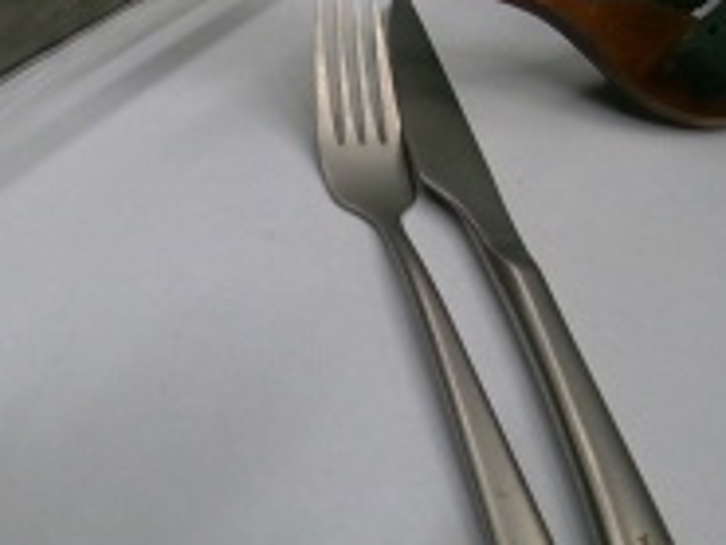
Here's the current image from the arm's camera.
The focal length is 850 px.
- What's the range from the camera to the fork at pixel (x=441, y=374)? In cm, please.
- About 17.9 cm
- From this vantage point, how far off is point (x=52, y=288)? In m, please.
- About 0.181 m
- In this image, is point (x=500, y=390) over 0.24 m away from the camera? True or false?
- False
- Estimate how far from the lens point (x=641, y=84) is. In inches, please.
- About 10.1 in
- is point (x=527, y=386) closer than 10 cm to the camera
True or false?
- False
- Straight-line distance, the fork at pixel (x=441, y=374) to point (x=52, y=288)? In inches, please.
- About 3.4 in
